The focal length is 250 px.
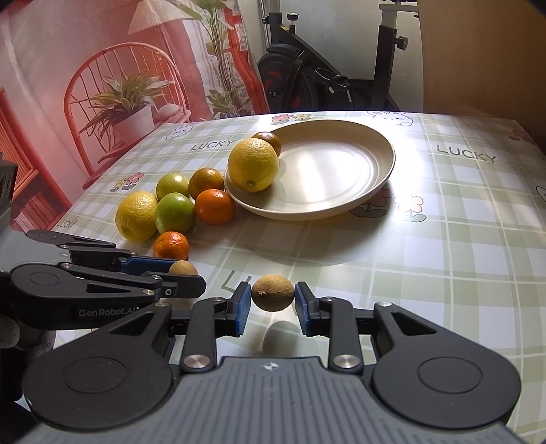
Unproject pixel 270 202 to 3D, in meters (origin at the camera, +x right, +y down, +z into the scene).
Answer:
(-0.001, -0.024, 0.262)

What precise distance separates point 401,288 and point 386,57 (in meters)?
0.871

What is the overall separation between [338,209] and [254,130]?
0.279 metres

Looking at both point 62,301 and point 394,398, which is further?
point 62,301

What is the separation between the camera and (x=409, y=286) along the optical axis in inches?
6.39

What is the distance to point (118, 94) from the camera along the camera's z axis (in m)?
0.588

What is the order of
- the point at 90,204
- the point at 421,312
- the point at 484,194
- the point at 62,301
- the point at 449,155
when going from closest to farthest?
the point at 62,301
the point at 421,312
the point at 484,194
the point at 449,155
the point at 90,204

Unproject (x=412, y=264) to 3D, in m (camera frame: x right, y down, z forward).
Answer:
(0.109, 0.030, 0.174)

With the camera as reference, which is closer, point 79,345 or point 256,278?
point 79,345

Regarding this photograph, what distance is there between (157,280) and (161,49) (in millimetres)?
825

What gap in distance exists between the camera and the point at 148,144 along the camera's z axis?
0.541 metres

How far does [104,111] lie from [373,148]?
72.4 centimetres

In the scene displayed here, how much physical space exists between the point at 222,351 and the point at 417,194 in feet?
0.735

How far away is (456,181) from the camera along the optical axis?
0.220m

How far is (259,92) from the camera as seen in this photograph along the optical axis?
111.8 centimetres

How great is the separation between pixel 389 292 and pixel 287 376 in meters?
0.140

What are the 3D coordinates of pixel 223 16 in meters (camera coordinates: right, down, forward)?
(-0.204, -0.879, 0.791)

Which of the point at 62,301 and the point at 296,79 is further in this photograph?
the point at 296,79

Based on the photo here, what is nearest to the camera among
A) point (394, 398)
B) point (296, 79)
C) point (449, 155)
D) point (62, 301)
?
point (394, 398)

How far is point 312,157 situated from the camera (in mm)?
306

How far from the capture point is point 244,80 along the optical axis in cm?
103.8

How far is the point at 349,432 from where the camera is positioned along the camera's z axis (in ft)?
0.111

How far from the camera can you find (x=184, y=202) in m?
0.248
